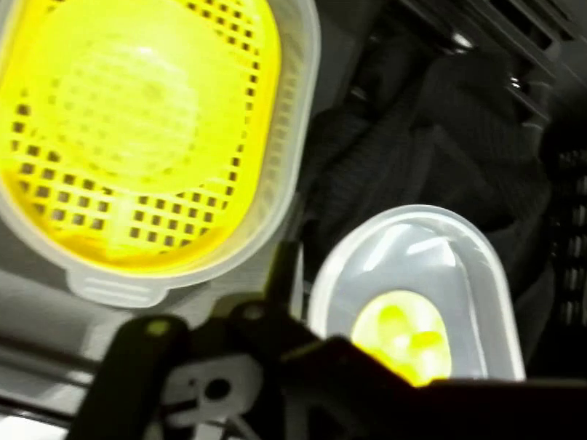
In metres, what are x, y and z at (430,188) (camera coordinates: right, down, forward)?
(0.112, -0.025, 0.424)

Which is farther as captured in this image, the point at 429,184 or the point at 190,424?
the point at 429,184

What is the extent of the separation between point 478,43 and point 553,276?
0.267 m

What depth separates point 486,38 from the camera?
569mm

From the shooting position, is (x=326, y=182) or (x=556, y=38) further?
(x=556, y=38)

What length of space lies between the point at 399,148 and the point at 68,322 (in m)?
0.262

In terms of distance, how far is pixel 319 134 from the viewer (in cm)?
43.6

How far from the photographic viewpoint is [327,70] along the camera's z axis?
0.438 meters

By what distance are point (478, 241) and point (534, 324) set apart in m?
0.170

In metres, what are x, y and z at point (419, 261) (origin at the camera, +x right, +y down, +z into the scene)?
(0.110, 0.036, 0.459)

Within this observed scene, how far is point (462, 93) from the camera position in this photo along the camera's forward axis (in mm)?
463

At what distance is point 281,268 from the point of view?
137mm

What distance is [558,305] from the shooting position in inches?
23.42

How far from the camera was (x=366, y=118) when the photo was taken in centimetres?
44.5

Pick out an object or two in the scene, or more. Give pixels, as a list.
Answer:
- clear container [304, 92]
- yellow colander [121, 219]

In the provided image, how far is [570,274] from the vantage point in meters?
0.594

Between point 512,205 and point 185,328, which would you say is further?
point 512,205

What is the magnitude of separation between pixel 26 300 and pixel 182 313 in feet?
0.305
